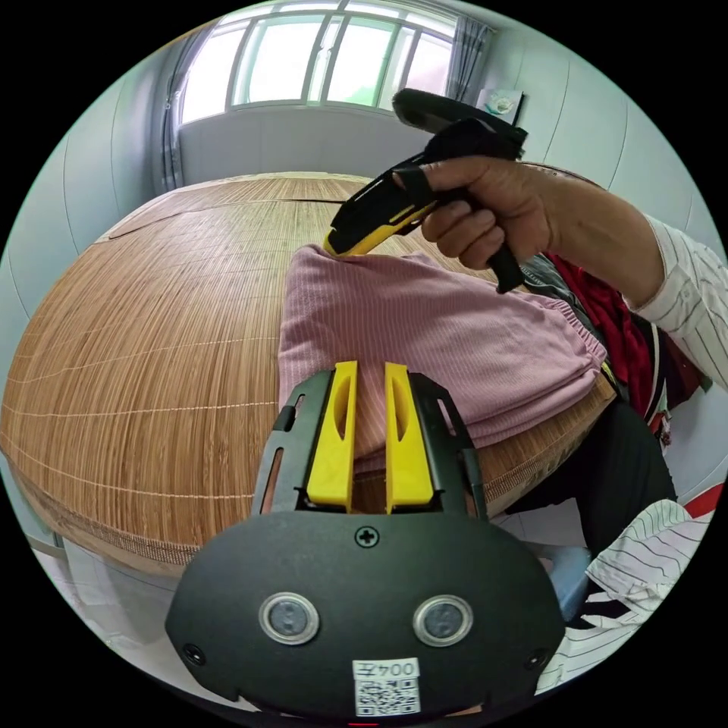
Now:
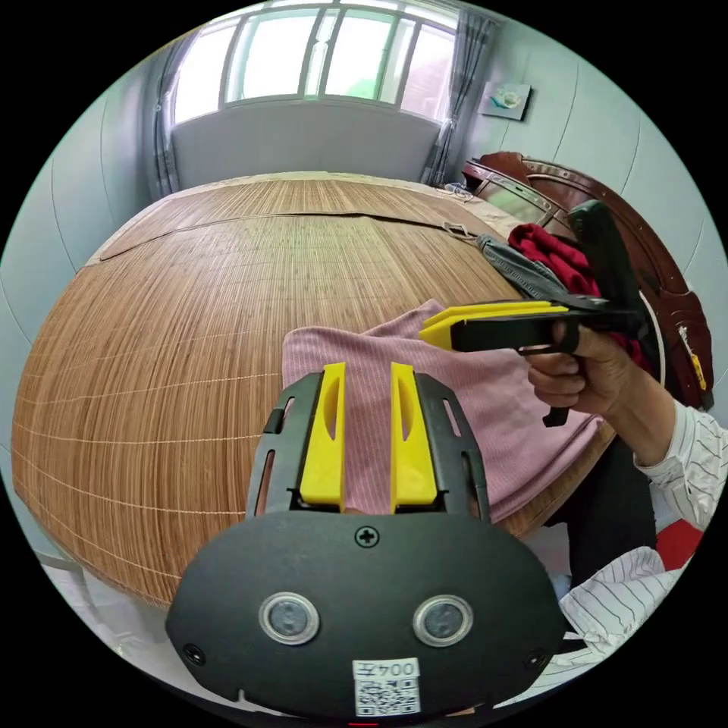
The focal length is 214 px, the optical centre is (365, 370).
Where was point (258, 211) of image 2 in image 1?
[263, 198]
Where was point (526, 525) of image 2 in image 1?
[538, 453]
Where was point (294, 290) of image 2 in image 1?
[296, 247]
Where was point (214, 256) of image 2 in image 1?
[224, 227]
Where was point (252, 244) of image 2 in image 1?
[258, 219]
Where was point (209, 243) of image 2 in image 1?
[218, 219]
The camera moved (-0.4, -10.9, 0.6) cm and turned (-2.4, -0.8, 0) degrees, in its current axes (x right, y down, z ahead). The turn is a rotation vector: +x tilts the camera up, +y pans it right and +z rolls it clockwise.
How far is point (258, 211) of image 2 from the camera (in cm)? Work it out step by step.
Same point in image 1: (263, 198)
Lens distortion: too large to triangulate
Estimated depth ≈ 51.8 cm
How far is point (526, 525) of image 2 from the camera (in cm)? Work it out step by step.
Same point in image 1: (538, 453)
Lens distortion: too large to triangulate
Estimated depth ≈ 17.9 cm
